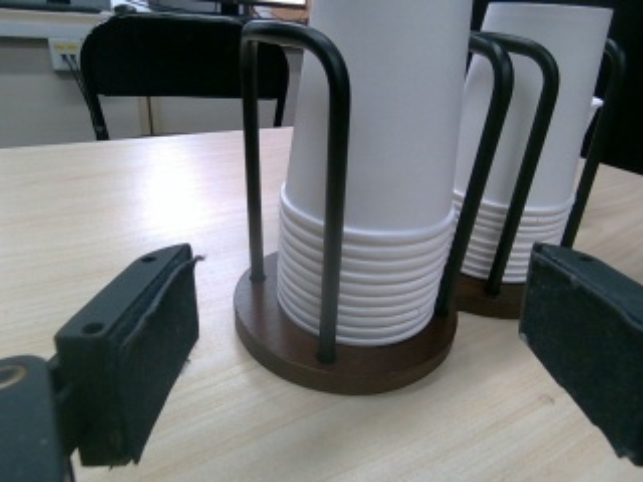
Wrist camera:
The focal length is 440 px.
Input: which is deeper the surface at [426, 296] or the surface at [87, 207]
Output: The surface at [87, 207]
Input: Quick check: how far is the surface at [557, 133] from the surface at [479, 105] (inches)?
Output: 1.5 inches
Input: How far away from the viewer does the surface at [463, 324] sit (inches)?
Output: 8.7 inches
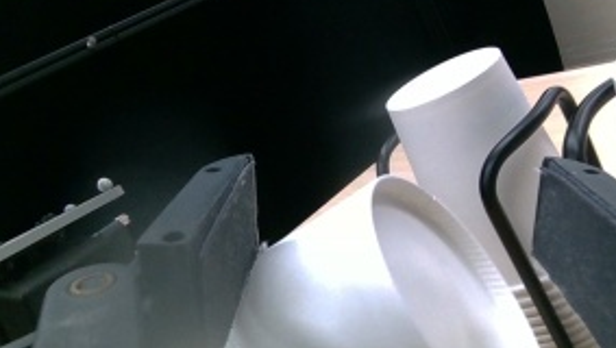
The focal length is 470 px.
Input: which is deeper the surface at [62, 262] or the surface at [57, 31]
Output: The surface at [57, 31]
Input: Quick check: how far is the surface at [190, 207] from the surface at [62, 262] (inches)?
Output: 5.4 inches
Input: How far away from the viewer does the surface at [70, 79] sit (inches)?
Output: 44.3 inches
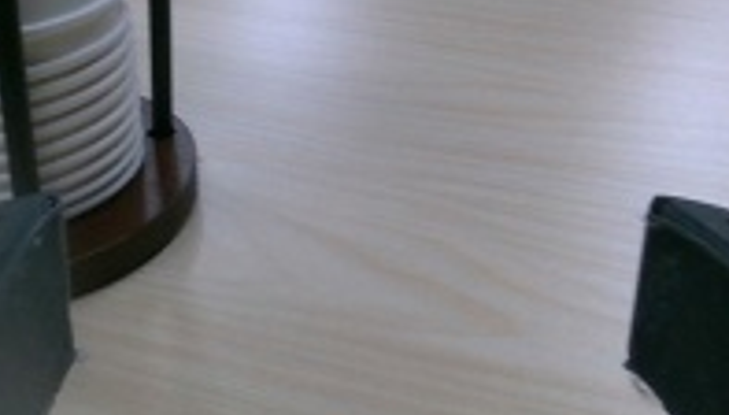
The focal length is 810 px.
Input: which is deeper the surface at [31, 405] or the surface at [538, 324]
Output: The surface at [538, 324]
Input: Quick check: how far is the surface at [538, 324] from the surface at [53, 253] (inches)?
Output: 5.3 inches
Input: How far away from the viewer does the surface at [297, 264] sit (inches)?
Output: 8.3 inches
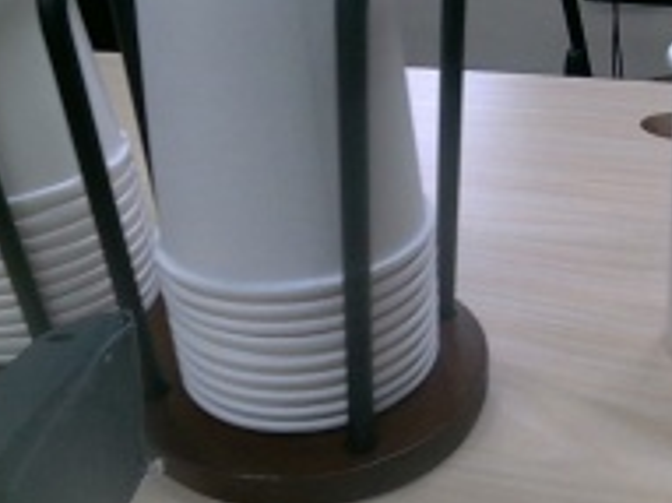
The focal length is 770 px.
Input: which is deeper the surface at [501, 191] or the surface at [237, 265]
Output: The surface at [501, 191]
Input: Quick check: how far is the surface at [8, 339] from the surface at [666, 26] (inches)?
Output: 56.9 inches
Input: How far away from the viewer does the surface at [8, 339] sit (inches)?
Output: 9.0 inches
